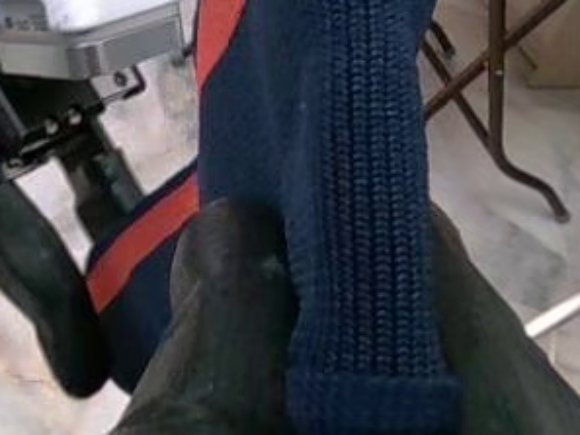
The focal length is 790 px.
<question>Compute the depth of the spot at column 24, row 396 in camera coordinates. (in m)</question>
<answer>0.943 m</answer>
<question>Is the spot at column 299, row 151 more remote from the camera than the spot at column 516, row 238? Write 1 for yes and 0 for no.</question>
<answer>0</answer>
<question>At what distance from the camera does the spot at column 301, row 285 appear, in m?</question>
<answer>0.063 m</answer>
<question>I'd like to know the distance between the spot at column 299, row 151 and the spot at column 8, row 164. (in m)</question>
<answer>0.200 m</answer>
